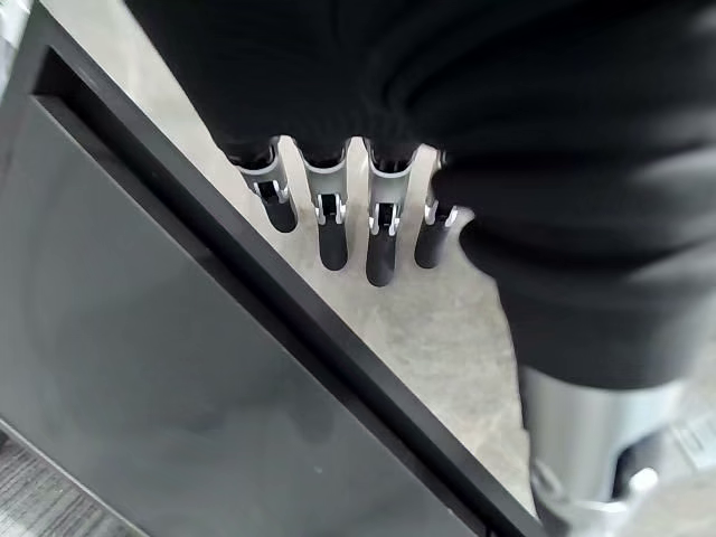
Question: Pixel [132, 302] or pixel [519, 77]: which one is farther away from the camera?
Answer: pixel [132, 302]

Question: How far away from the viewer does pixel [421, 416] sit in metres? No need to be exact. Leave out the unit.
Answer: 0.16

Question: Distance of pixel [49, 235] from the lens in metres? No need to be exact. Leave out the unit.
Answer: 0.14

